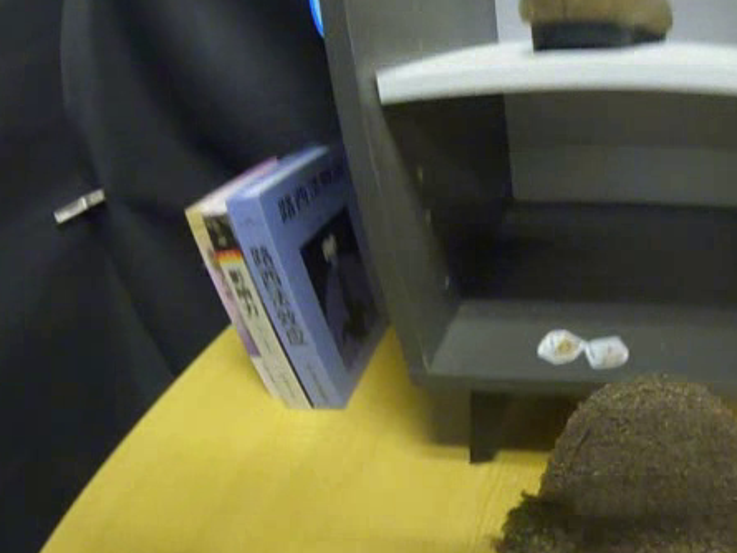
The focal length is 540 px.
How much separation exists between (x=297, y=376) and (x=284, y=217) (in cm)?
17.3

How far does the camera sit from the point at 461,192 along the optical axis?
1.326 ft

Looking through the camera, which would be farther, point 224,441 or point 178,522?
point 224,441

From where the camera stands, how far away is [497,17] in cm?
45.9

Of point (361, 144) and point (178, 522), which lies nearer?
point (361, 144)

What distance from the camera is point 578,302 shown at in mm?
362

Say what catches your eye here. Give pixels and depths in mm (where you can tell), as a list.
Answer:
- fuzzy brown shoe (674, 525)
- open cabinet (655, 78): 213 mm

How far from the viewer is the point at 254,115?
0.717 m

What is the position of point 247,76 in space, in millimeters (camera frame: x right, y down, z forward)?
(-188, -311, 695)

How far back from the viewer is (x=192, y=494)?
0.462 meters

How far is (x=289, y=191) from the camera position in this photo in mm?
447

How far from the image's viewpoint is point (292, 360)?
0.499 metres

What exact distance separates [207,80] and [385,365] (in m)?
0.525

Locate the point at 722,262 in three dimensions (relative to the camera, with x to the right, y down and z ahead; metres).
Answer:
(0.275, -0.022, 0.364)

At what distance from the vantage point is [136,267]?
890mm

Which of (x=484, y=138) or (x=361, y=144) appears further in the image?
(x=484, y=138)

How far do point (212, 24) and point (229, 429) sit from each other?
59.9 cm

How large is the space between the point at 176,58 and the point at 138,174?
210 mm
